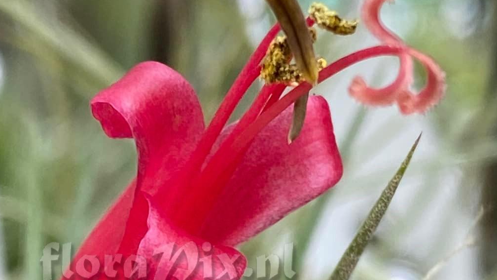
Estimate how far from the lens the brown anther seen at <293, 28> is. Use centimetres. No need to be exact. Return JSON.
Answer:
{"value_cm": 7}
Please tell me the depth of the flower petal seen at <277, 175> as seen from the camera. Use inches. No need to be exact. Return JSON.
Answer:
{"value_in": 3}
